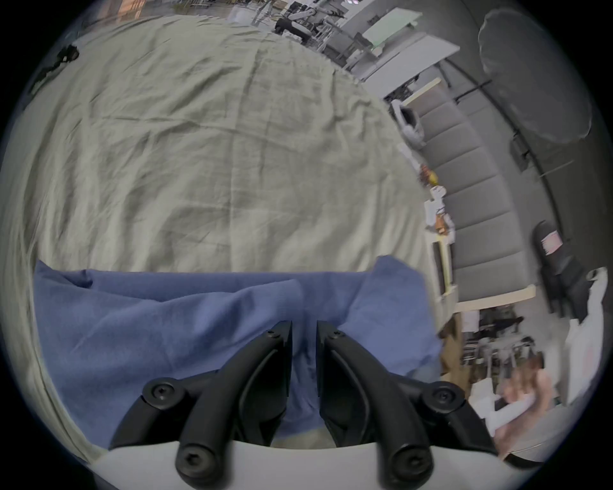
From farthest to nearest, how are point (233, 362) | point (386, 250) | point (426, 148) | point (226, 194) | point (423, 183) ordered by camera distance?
point (426, 148) → point (423, 183) → point (386, 250) → point (226, 194) → point (233, 362)

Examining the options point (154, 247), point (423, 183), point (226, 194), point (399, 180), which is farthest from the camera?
point (423, 183)

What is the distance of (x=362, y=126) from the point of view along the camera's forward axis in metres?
0.361

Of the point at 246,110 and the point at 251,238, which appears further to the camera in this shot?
the point at 246,110

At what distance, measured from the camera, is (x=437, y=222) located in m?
0.549

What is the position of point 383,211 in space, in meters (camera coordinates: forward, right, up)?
(0.292, 0.133, 0.059)

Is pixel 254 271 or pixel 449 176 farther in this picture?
pixel 449 176

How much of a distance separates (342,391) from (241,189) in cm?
15.9

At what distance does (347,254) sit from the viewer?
0.208 m

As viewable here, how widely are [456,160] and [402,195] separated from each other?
570 mm

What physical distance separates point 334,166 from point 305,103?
13.7cm

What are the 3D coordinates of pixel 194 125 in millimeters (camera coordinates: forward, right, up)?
(127, -107, 116)

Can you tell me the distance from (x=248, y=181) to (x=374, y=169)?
267 millimetres

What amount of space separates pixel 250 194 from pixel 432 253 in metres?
0.498

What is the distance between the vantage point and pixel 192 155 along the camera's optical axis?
0.404 feet

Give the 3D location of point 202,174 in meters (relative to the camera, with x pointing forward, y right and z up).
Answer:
(0.126, -0.085, 0.058)

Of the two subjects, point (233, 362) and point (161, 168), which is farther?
point (161, 168)

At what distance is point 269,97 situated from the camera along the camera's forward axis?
19.9cm

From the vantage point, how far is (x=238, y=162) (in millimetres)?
149

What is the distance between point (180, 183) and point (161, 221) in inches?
1.37

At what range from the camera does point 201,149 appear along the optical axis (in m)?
0.129

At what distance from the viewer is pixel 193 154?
12.4cm

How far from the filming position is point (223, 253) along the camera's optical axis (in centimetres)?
12.5
